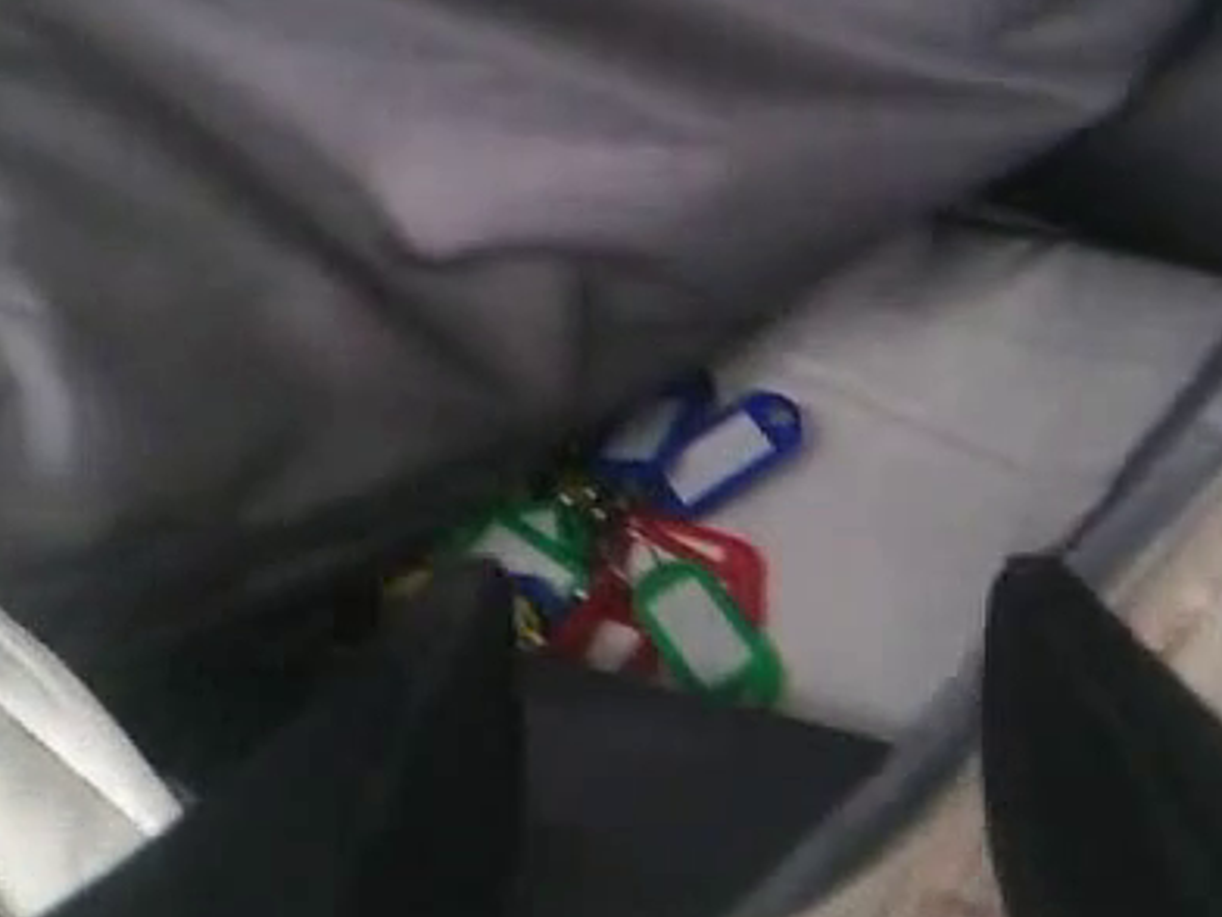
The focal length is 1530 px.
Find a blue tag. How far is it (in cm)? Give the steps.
Position in the image: (749, 438)
Endpoints: (656, 505), (793, 407)
Apparent size = sqrt((793 - 656)**2 + (505 - 407)**2) = 168 px
Real size ~ 4.5 cm
Distance from the camera = focal length * real size / apparent size = 1530 * 4.5 / 168 = 41.0 cm
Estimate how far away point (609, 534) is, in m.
0.377
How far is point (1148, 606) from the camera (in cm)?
26.8
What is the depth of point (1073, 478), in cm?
37.2
